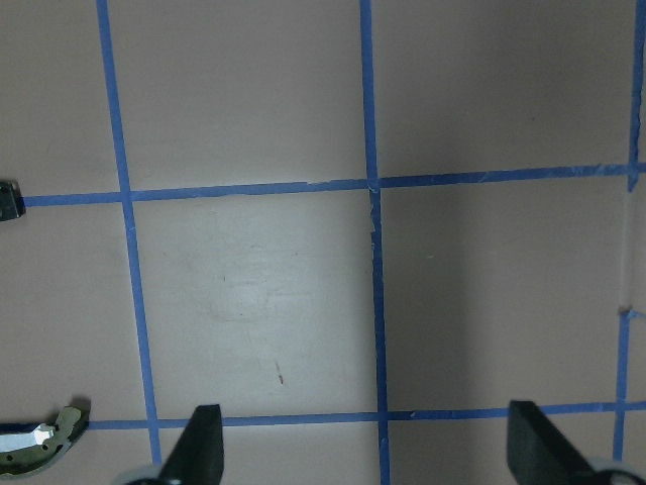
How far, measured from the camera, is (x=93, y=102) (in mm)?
442

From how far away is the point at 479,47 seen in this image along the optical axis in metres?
0.42

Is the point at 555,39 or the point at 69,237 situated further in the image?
the point at 69,237

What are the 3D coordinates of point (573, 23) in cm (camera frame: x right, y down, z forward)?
(22.2, -19.8, 41.8)

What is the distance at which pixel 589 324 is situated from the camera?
18.21 inches

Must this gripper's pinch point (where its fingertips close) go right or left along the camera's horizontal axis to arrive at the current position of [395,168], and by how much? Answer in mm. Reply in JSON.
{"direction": "right", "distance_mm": 53}

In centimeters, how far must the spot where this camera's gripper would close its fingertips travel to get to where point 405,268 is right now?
30.8

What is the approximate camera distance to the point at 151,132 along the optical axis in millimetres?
445

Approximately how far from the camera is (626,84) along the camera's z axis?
0.42 metres

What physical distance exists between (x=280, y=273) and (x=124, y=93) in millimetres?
224

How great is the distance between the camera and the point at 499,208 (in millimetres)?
447

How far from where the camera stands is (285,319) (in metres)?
0.47

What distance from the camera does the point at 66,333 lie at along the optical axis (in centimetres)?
48.1

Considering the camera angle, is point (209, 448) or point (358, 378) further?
point (358, 378)

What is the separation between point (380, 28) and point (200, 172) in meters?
0.21

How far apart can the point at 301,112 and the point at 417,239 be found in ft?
0.54

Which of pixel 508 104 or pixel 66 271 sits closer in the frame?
pixel 508 104

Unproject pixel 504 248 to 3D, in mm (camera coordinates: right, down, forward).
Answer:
(173, 4, 453)

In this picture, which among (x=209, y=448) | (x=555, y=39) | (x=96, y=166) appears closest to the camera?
(x=209, y=448)

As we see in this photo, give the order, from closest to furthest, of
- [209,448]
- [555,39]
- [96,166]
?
[209,448]
[555,39]
[96,166]

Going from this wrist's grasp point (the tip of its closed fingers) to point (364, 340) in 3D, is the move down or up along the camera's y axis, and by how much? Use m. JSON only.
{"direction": "down", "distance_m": 0.039}

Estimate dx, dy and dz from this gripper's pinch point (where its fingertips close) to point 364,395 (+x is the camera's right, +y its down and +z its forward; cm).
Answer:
(2.8, 9.8, 32.2)

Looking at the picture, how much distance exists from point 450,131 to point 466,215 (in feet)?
0.26

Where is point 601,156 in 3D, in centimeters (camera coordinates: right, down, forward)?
(25.7, -8.2, 43.6)

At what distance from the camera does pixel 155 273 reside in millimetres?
468

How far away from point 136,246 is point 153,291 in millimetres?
48

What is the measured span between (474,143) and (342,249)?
159 mm
